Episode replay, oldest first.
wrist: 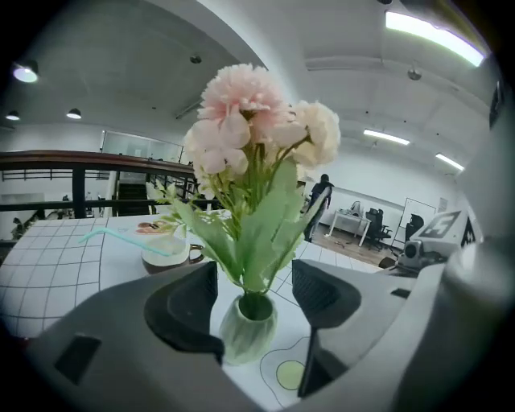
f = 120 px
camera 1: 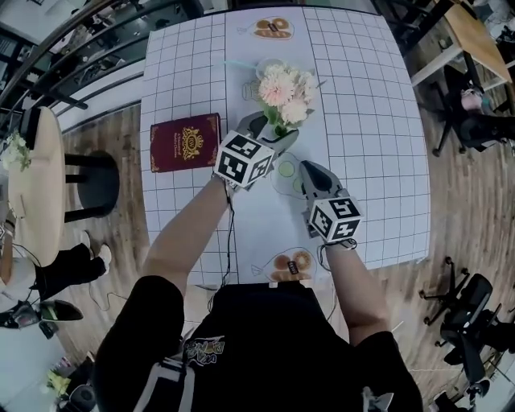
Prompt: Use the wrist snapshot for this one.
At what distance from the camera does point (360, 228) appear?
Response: 331.5 cm

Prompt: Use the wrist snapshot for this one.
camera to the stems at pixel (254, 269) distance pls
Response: 7.6 cm

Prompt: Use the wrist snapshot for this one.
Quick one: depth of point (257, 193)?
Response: 7.8 cm

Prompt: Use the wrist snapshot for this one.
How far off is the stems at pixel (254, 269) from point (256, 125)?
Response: 9.1 cm

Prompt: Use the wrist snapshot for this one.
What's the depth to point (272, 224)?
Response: 7.2 cm

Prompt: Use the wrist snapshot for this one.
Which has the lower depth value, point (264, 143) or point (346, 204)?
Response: point (264, 143)

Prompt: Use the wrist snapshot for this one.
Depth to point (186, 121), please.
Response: 416.6 cm

